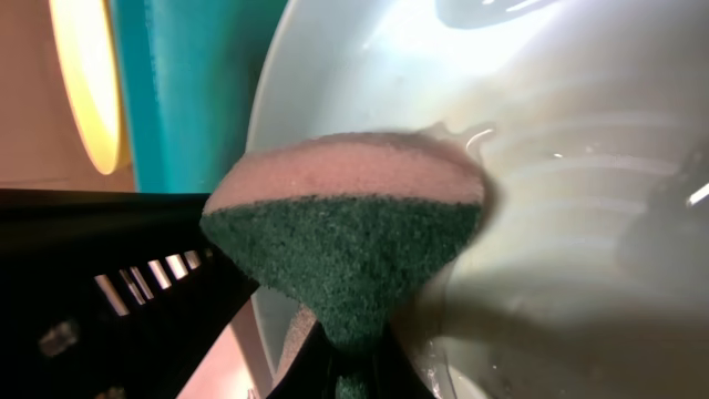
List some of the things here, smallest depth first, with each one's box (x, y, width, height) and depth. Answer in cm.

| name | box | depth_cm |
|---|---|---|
| white plate | [248, 0, 461, 399] | 6.5 |
| teal plastic tray | [110, 0, 177, 193] | 17.4 |
| yellow bowl | [50, 0, 81, 175] | 31.1 |

